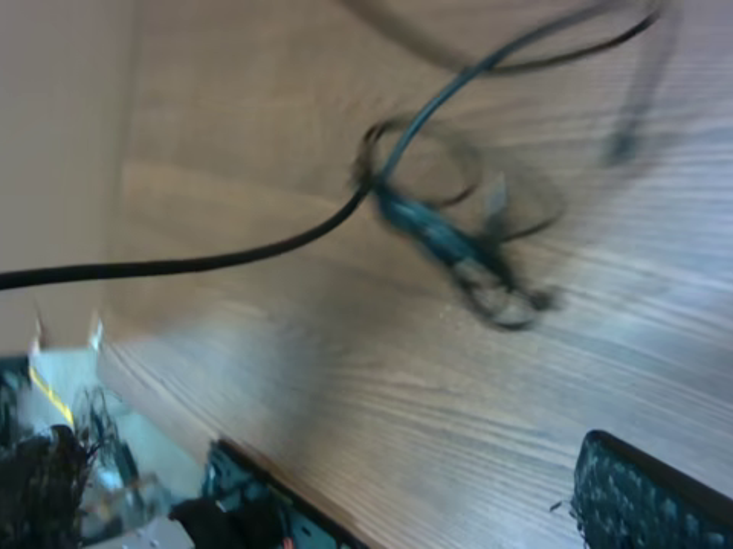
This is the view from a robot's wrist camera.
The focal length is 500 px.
Please report the distance between the lens and the spot at (28, 136).
[A] 755 mm
[B] 403 mm
Answer:
A
How far is the spot at (45, 328) from the spot at (106, 311)?
[A] 179 mm
[B] 41 mm
[C] 66 mm
[D] 109 mm
Answer:
D
depth from camera for the spot at (106, 311)
[A] 909 mm
[B] 439 mm
[C] 1881 mm
Answer:
A
The spot at (191, 292) or the spot at (553, 136): which one is nearer the camera?
[A] the spot at (191, 292)
[B] the spot at (553, 136)
Answer:
B
Between the spot at (405, 343) and the spot at (45, 328), what's closest to the camera?
[A] the spot at (405, 343)
[B] the spot at (45, 328)
Answer:
A
How far apart are the spot at (28, 136) and the spot at (553, 136) in real space, point to point?
[A] 776 mm
[B] 385 mm
Answer:
A
